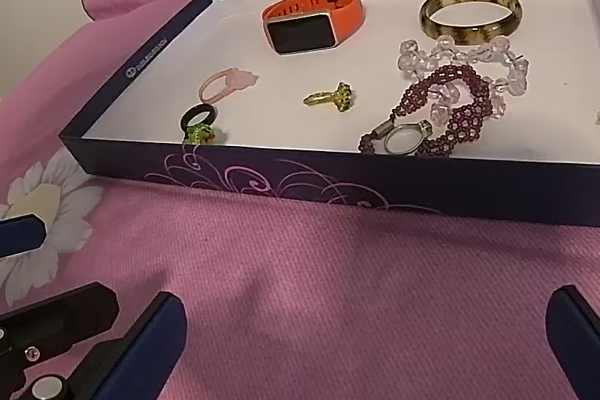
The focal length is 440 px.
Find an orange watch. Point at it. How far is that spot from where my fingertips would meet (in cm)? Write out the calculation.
Where the fingertips would meet: at (368, 293), depth ≈ 12.9 cm
Orange watch: at (323, 17), depth ≈ 24.9 cm
Forward = object depth - fingertip depth = 24.9 - 12.9 = 12.0 cm
Right of the fingertips ≈ -2.5 cm
Down from the fingertips ≈ -12.6 cm
Straight-line distance = √(forward² + right² + down²) = √(12.0² + (-2.5)² + (-12.6)²) = 17.6 cm
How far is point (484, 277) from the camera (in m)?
0.140
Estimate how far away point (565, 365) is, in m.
0.093
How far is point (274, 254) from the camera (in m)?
0.167
